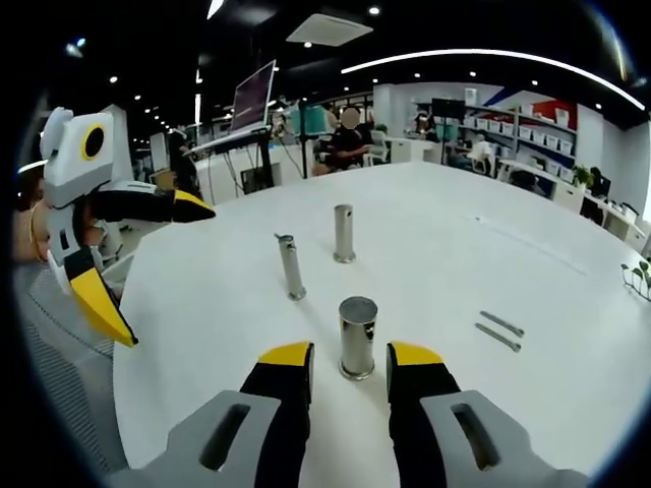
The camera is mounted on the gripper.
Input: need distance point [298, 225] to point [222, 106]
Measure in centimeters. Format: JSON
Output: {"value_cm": 528.1}
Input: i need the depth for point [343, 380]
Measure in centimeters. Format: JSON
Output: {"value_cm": 12.8}
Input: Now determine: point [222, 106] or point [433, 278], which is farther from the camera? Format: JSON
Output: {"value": "point [222, 106]"}
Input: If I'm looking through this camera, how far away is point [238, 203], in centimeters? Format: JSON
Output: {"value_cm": 46.2}
